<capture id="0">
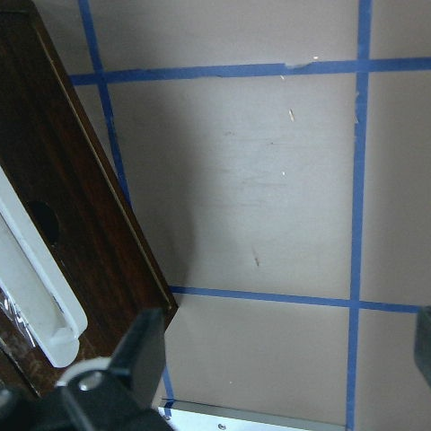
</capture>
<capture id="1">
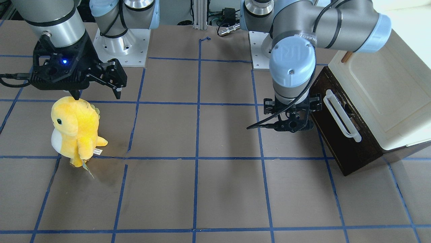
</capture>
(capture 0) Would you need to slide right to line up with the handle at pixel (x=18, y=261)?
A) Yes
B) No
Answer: B
